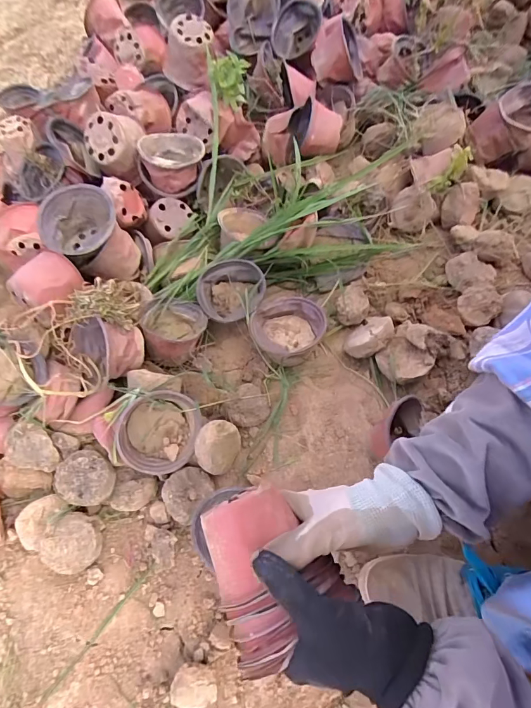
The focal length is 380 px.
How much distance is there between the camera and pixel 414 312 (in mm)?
626

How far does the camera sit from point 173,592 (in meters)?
0.441

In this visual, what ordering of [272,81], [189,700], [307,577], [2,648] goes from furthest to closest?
1. [272,81]
2. [2,648]
3. [189,700]
4. [307,577]

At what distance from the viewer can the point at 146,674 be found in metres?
0.396

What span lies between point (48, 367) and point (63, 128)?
42.6 cm

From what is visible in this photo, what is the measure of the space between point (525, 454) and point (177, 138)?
69.1 centimetres

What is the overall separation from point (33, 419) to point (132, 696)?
13.85 inches

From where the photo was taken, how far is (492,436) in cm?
27.7

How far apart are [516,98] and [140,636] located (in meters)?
1.035

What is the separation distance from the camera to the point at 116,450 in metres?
0.464

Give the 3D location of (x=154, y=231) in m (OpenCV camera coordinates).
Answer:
(-0.192, -0.204, 0.675)

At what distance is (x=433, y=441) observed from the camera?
29.4 cm

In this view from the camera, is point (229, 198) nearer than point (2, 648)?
No

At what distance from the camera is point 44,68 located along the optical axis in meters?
1.113

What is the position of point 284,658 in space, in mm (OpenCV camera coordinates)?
(13, 215, 242)

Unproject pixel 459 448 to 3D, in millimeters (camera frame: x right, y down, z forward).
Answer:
(145, 73, 282)

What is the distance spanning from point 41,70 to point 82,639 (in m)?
1.358

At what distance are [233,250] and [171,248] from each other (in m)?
0.111

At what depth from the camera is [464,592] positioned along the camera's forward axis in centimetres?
38.7

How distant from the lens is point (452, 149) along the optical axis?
702mm

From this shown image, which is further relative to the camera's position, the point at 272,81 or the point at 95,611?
the point at 272,81

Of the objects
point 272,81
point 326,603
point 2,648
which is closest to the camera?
point 326,603

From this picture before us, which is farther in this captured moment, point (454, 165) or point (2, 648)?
point (454, 165)
